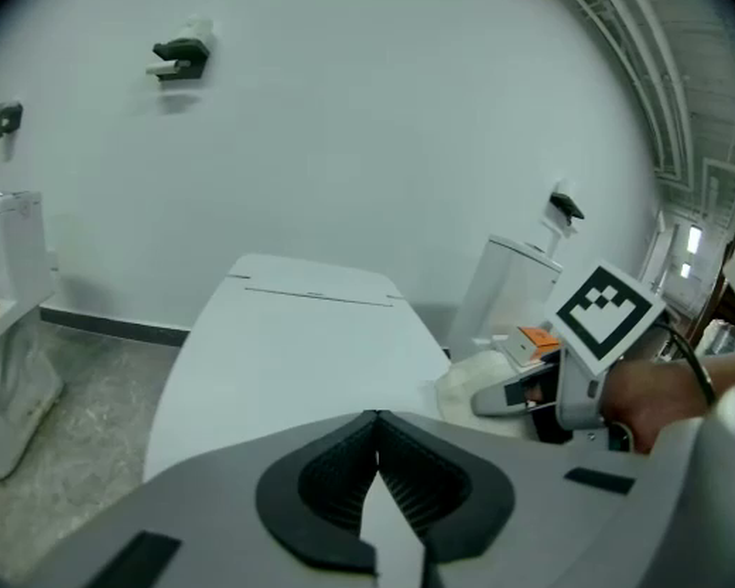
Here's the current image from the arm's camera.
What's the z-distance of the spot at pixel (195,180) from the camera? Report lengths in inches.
21.4 in
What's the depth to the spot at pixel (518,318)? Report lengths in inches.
25.6 in
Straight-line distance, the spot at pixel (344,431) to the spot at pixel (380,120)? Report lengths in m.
0.829 m
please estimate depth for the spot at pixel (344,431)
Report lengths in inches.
3.1 in
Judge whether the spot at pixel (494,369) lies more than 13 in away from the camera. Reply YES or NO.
NO
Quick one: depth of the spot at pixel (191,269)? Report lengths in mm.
649 mm
